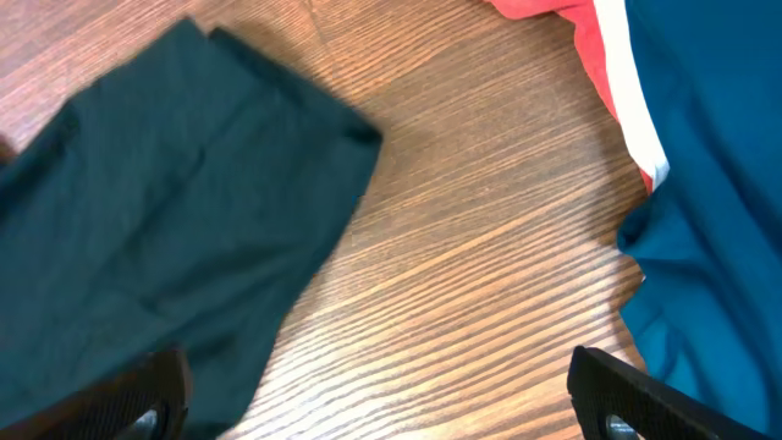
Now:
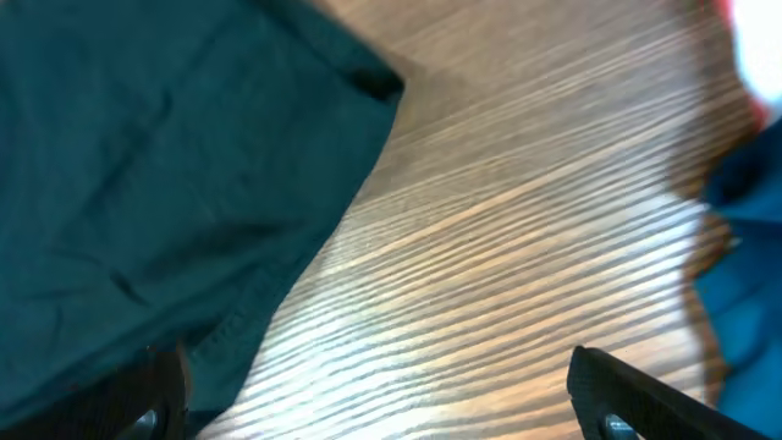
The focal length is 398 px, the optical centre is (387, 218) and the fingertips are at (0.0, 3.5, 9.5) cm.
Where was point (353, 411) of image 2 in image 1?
[346, 437]
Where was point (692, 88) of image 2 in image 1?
[597, 164]
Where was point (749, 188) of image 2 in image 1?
[642, 234]
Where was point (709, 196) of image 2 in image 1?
[619, 242]
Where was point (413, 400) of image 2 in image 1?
[399, 425]
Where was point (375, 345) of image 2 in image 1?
[366, 374]
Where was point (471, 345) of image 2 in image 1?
[446, 371]
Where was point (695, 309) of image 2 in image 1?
[623, 335]
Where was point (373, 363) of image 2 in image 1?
[363, 391]
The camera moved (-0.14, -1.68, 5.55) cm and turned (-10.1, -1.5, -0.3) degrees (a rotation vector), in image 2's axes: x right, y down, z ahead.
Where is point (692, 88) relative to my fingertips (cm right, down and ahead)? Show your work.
Match in image 1: (597, 164)
Lens distortion: small
Without the rotation = (597, 164) rotated by (10.1, 1.5, 0.3) degrees = (620, 90)
Shift in x = 620 - 692 = -72 px
Pixels from centre = 620 - 387 = 233 px
Depth = (focal length × move right - pixels from centre × move ahead) / shift = (398 × (-0.14) - 233 × 5.55) / (-72) = (-55.72 - 1293.15) / (-72) = -1348.87 / (-72) = 18.7 cm
Right of the camera ≈ 14.5 cm
Down from the camera ≈ -6.2 cm
From the fingertips = (right, down, depth) - fingertips = (14.5, -6.2, 18.7) - (0.0, 3.5, 9.5) = (14.5, -9.7, 9.2) cm
Is that point where the fingertips would close? no
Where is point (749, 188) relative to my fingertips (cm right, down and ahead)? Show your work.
Match in image 1: (642, 234)
Lens distortion: small
Without the rotation = (642, 234) rotated by (10.1, 1.5, 0.3) degrees = (659, 165)
Shift in x = 659 - 749 = -90 px
Pixels from centre = 659 - 387 = 272 px
Depth = (focal length × move right - pixels from centre × move ahead) / shift = (398 × (-0.14) - 272 × 5.55) / (-90) = (-55.72 - 1509.6) / (-90) = -1565.32 / (-90) = 17.4 cm
Right of the camera ≈ 16.1 cm
Down from the camera ≈ -1.3 cm
From the fingertips = (right, down, depth) - fingertips = (16.1, -1.3, 17.4) - (0.0, 3.5, 9.5) = (16.1, -4.8, 7.9) cm
Is that point where the fingertips would close? no
